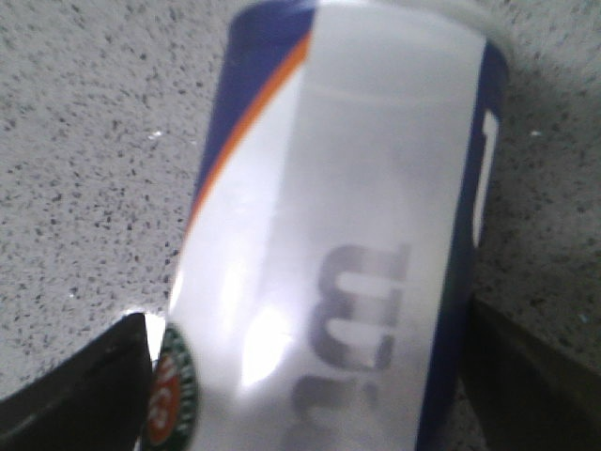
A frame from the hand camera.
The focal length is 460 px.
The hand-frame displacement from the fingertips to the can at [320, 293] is 0.2 cm to the right, 2.6 cm up and 2.1 cm back.
